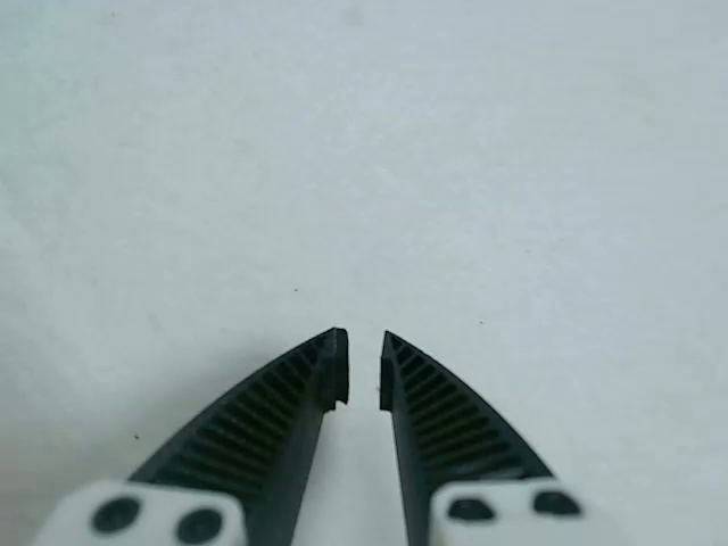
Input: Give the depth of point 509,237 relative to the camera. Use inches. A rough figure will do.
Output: 7 in
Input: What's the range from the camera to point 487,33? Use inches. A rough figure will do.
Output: 7 in
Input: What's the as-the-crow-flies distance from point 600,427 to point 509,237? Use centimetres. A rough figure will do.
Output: 7 cm
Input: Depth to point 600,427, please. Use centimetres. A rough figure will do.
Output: 16 cm
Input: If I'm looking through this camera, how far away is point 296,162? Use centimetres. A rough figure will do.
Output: 16 cm
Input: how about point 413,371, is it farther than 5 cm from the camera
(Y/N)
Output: Y
